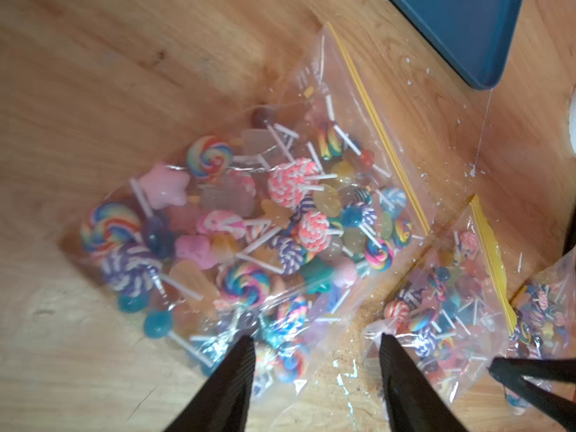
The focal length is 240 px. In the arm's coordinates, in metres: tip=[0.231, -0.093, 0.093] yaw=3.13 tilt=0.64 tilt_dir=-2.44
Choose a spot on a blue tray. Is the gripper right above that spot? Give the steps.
Blue tray: at (462, 33)
Going straight down, the gripper lands at: (264, 290)
Gap right in the picture: about 0.211 m
Gap up in the picture: about 0.204 m
Picture right, in the arm's axes = (cos(yaw), sin(yaw)) = (cos(3.13), sin(3.13)) = (-1.000, 0.012)
Picture up, in the arm's axes = (-sin(yaw), cos(yaw)) = (-0.012, -1.000)
Move = gap right * picture right + gap up * picture up = 0.211 * (-1.000, 0.012) + 0.204 * (-0.012, -1.000) = (-0.213, -0.201) m
New position = tip + move = (0.231, -0.093) + (-0.213, -0.201) = (0.018, -0.294) m
Length of the move = sqrt((-0.213)^2 + (-0.201)^2) = 0.293 m
Lined up (within 0.02 m)? 0.293 >= 0.02, so no
